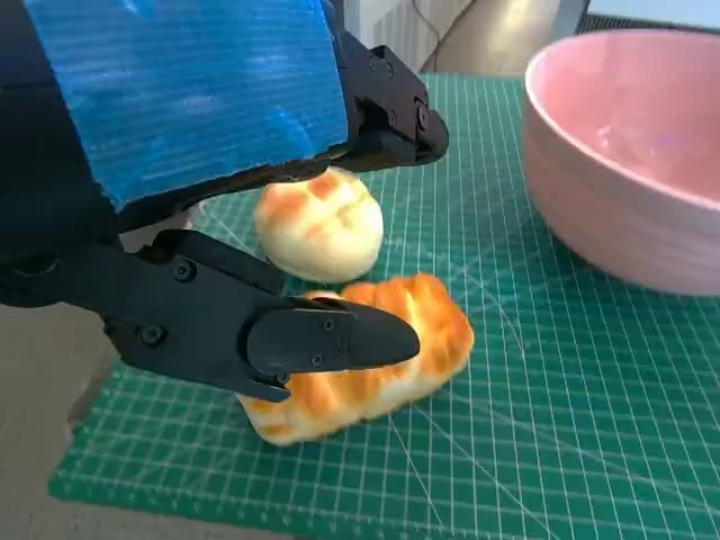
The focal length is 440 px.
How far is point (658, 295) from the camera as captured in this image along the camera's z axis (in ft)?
0.869

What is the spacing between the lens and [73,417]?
0.211m

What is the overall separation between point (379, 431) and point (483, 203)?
19.0 cm

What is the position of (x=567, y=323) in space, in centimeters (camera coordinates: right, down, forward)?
(11.9, 2.9, 25.0)

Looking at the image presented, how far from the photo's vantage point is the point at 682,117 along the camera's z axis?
0.286m

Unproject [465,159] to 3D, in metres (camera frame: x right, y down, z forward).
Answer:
(0.088, -0.094, 0.363)

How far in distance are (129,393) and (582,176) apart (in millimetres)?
241

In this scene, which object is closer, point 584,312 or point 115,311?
point 115,311

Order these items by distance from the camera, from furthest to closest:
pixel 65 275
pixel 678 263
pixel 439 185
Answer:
pixel 439 185
pixel 678 263
pixel 65 275

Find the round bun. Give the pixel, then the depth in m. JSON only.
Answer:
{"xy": [318, 223], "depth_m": 0.242}

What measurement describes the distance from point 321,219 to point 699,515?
217 mm

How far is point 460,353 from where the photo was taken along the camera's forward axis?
196mm

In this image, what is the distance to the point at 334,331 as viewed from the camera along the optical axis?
3.97 inches

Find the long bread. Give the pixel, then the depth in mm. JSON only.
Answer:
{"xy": [384, 388], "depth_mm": 183}

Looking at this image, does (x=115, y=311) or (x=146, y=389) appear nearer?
(x=115, y=311)

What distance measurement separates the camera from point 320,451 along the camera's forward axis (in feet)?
0.655

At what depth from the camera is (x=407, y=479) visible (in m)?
0.192

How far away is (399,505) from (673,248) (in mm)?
162

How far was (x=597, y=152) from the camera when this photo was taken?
0.297m
